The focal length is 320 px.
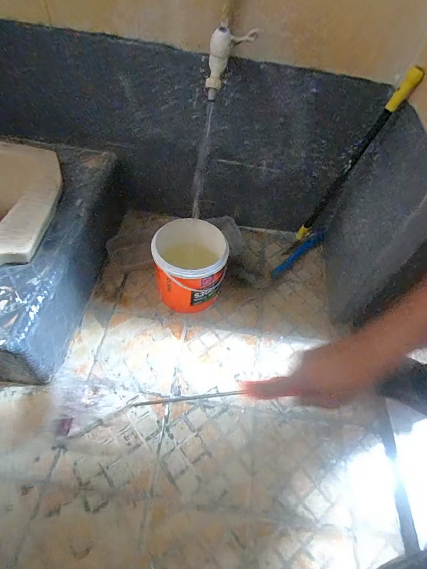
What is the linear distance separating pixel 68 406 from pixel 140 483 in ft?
0.69

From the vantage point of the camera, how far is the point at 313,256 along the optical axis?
104.3cm

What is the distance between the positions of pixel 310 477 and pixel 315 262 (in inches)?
24.20

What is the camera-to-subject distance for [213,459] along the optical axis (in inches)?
26.43

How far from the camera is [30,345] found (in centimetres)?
61.3

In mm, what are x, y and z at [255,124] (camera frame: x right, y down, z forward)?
(114, -432, 860)

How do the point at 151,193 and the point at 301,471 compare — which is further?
the point at 151,193

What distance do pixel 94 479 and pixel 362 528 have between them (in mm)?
546

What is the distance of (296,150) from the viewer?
92.1 centimetres

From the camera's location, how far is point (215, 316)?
2.942ft

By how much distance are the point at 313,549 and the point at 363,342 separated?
0.48 m

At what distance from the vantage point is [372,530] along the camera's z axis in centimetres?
63.7

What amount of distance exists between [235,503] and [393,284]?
57.6 centimetres

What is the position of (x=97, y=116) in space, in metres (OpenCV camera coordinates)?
(-0.313, -0.453, 0.858)

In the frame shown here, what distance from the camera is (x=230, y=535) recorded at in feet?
1.97

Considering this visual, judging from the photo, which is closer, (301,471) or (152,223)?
(301,471)

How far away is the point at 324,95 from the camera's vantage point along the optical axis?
0.81 meters

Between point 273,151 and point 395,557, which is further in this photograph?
point 273,151

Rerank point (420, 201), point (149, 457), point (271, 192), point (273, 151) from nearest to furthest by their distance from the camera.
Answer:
point (420, 201), point (149, 457), point (273, 151), point (271, 192)

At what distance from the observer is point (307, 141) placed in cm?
90.3

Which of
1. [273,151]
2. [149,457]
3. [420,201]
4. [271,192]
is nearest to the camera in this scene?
[420,201]

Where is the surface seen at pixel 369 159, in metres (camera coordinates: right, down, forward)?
(0.389, -0.313, 0.794)

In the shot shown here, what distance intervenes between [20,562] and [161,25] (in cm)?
101.8
